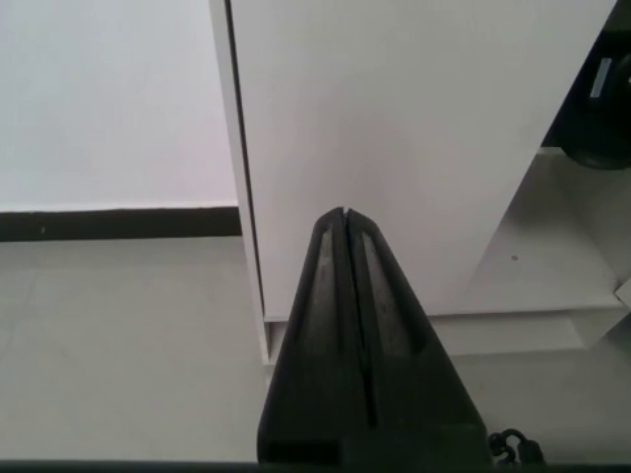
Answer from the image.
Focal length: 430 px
Query: Guess how far the grey floor at (63, 343) is from the lens.
Result: around 56.8 cm
Query: Measure the straight-line distance from pixel (147, 350) to pixel (538, 425).
Result: around 52.5 cm
Query: Can you estimate how far pixel (90, 314) is from the grey floor at (63, 343)?
Result: around 5.0 cm
Query: Camera-to-pixel (147, 350) range?
Result: around 56.8 cm
Query: Does the camera see pixel (118, 62) at a greater distance than pixel (306, 206)? Yes or no?
Result: yes
Query: What distance is pixel (420, 61) from the camera at?
Result: around 25.9 cm
